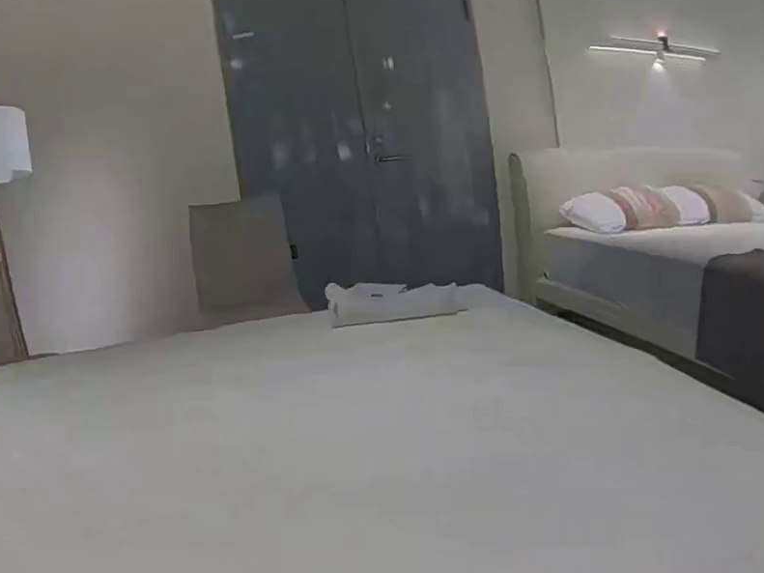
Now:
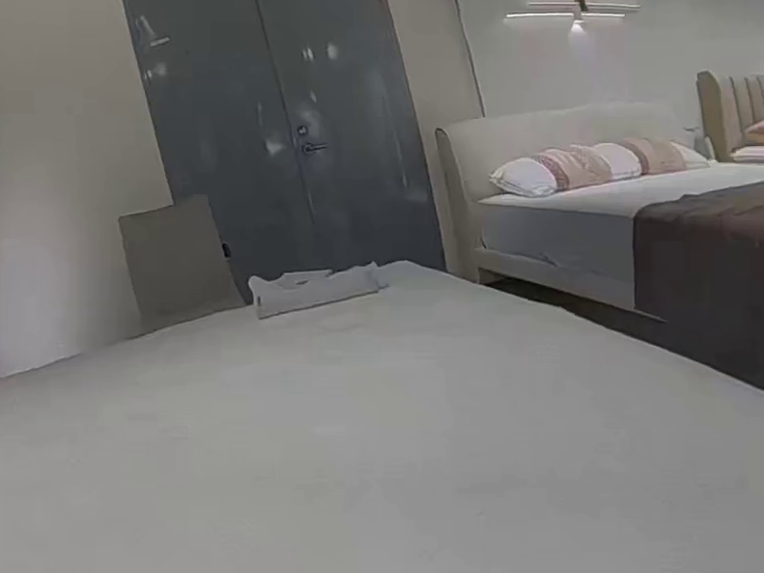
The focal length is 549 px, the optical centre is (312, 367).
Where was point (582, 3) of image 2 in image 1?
[665, 42]
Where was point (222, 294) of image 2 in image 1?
[283, 296]
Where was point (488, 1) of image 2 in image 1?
[573, 30]
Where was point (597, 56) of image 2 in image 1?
[675, 97]
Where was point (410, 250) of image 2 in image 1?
[479, 274]
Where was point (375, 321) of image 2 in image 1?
[456, 344]
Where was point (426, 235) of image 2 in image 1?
[487, 259]
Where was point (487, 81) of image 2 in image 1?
[564, 112]
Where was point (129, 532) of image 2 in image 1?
[209, 540]
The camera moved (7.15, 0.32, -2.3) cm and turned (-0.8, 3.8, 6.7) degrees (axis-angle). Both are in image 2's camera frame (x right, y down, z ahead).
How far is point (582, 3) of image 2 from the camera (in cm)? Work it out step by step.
Match in image 1: (665, 42)
Lens distortion: too large to triangulate
Depth by eye ≈ 283.0 cm
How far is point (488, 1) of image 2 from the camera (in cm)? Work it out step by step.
Match in image 1: (573, 30)
Lens distortion: too large to triangulate
Depth by eye ≈ 275.7 cm
